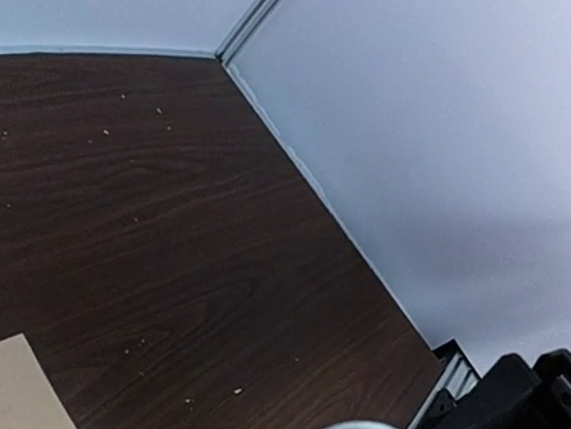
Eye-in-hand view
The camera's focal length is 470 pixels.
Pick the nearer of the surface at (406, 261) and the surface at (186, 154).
Should be the surface at (186, 154).
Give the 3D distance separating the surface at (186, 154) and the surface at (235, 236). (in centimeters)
The distance is about 14.1 centimetres.
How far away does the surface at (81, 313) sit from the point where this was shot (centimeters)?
Looks like 41.4 centimetres.
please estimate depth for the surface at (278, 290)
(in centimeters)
Around 60.1 centimetres.
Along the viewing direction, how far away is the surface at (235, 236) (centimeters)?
The surface at (235, 236) sits about 61.1 centimetres away.
